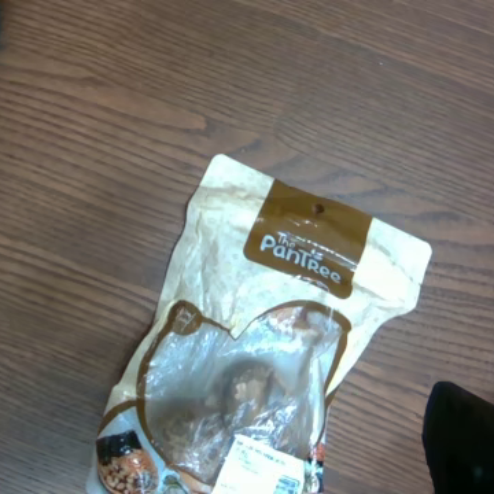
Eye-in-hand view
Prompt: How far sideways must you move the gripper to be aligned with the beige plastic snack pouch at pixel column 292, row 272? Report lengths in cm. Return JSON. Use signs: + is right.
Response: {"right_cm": 6.4}

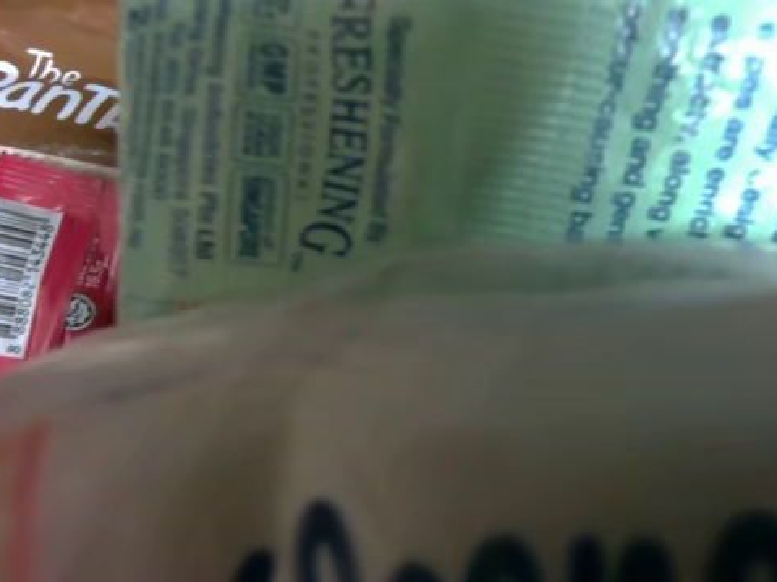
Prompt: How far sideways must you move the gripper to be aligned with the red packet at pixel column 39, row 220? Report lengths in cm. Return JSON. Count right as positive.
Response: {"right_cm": -8.2}

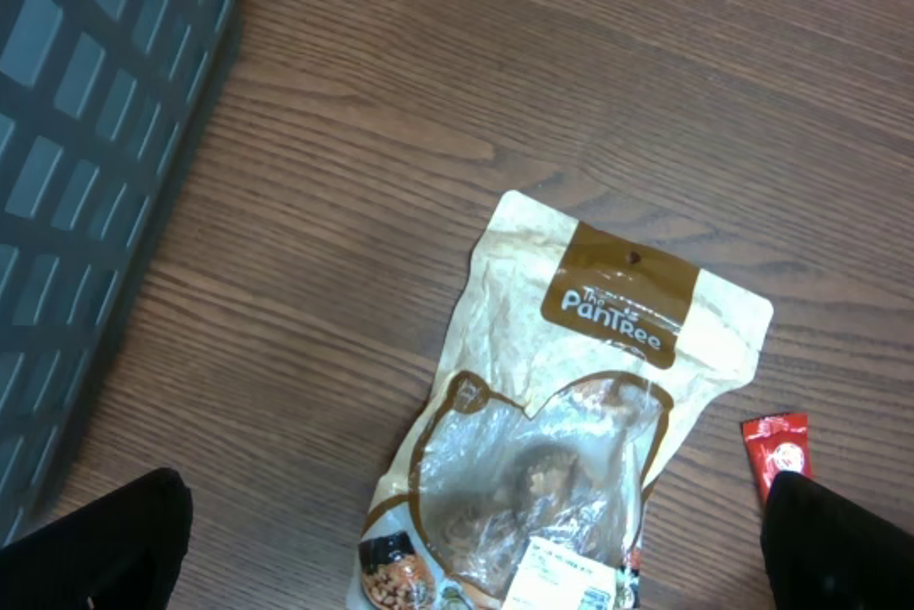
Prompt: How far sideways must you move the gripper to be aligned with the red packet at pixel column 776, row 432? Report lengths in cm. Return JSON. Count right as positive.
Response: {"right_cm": 16.5}

